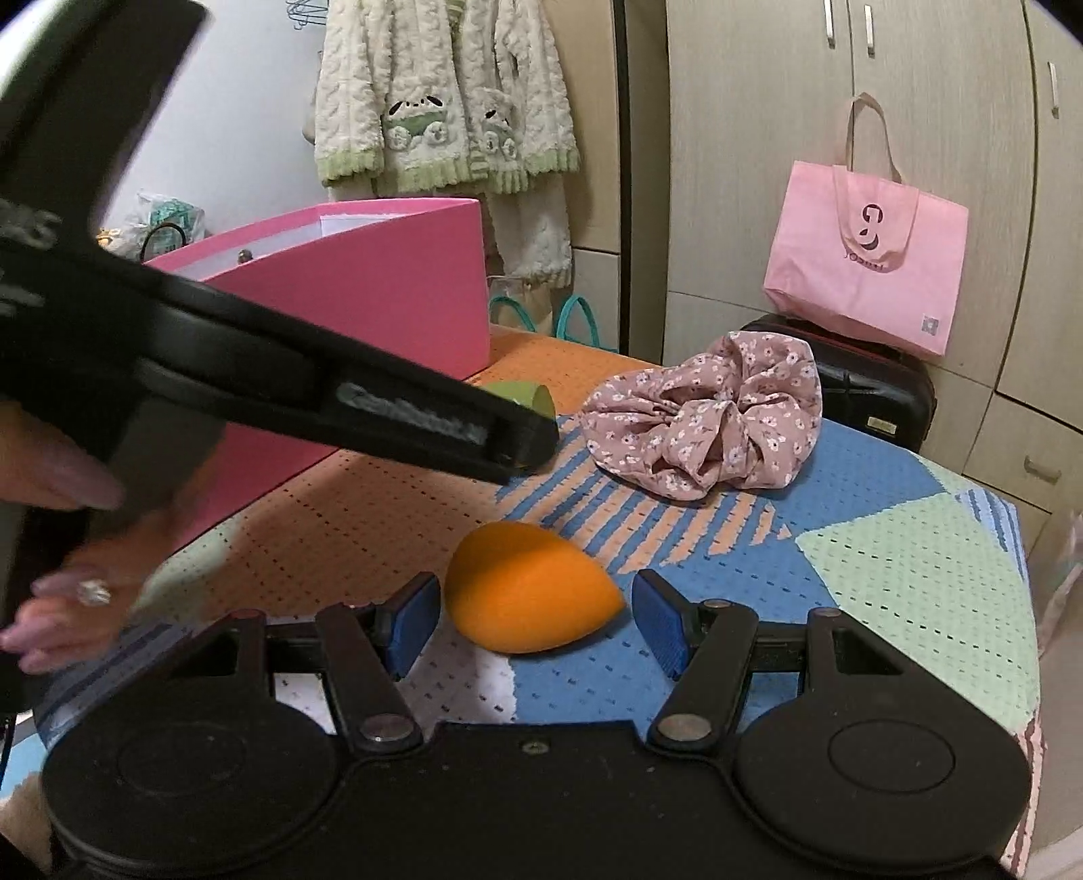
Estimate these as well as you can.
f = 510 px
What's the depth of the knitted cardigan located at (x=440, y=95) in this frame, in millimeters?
740 millimeters.
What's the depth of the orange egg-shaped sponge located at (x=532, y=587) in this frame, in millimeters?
141 millimeters.
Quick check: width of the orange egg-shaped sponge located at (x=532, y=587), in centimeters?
4.8 centimeters.
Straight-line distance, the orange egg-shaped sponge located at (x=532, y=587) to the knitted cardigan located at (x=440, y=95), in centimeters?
95.9 centimeters.
